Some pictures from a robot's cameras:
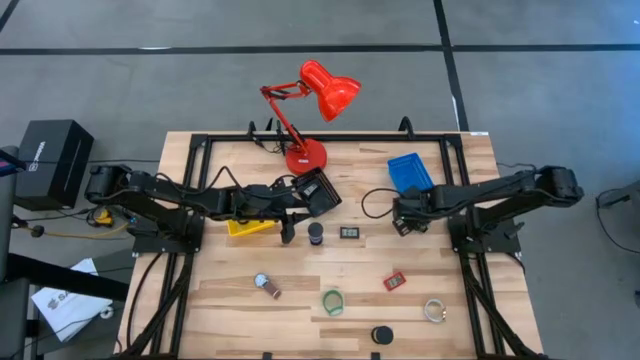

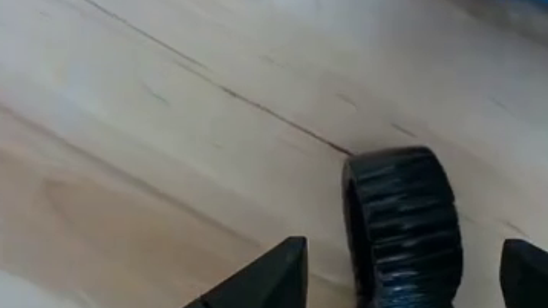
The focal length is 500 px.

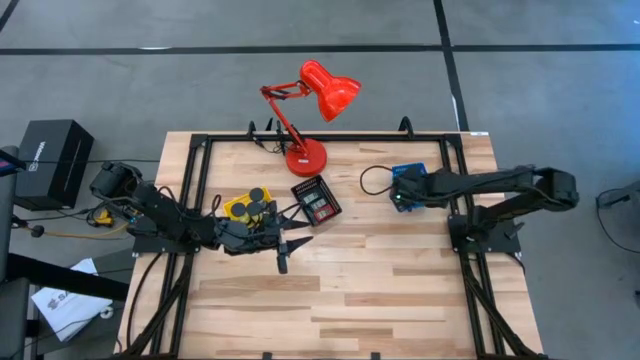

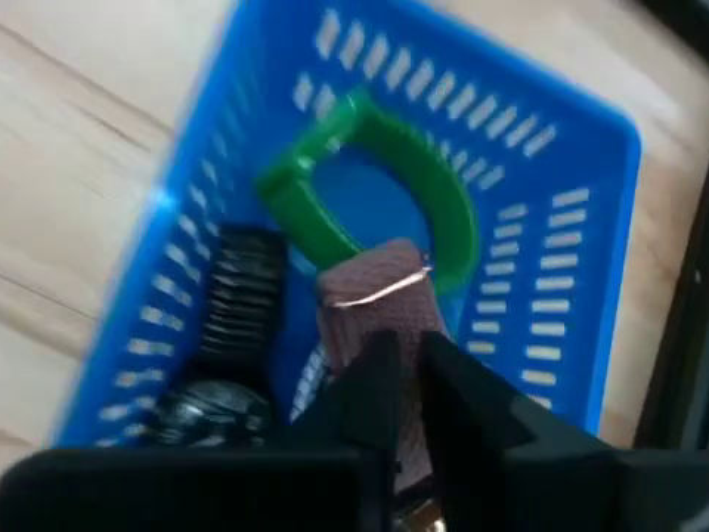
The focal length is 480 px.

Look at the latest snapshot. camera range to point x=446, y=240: 16.4 centimeters.
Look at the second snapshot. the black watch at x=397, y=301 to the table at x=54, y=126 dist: 8.9 centimeters.
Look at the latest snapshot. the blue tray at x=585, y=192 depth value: 14.8 centimeters.
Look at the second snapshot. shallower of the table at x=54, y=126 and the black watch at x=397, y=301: The black watch.
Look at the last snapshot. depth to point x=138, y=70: 15.7 centimeters.
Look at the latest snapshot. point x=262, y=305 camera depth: 14.0 centimeters.
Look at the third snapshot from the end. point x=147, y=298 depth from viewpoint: 13.1 centimeters.
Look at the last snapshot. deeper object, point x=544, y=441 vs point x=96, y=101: Point x=96, y=101.
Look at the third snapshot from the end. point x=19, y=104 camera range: 12.7 centimeters.
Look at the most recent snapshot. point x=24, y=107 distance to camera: 14.6 centimeters.
